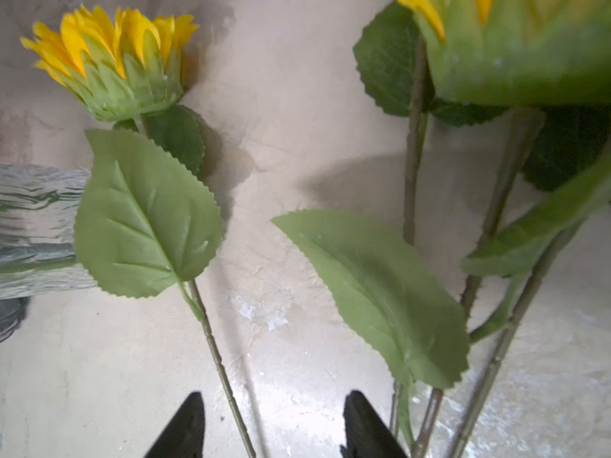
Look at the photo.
### Camera distance of pixel (108, 213)? In cm, please.
11.7

### Please tell me the depth of pixel (362, 378) as seen from the camera. In cm, please.
16.3

### Which one's further back, pixel (564, 410) or pixel (7, 75)?
pixel (7, 75)

### In this image, which is closer: pixel (221, 19) or pixel (580, 372)?
pixel (580, 372)

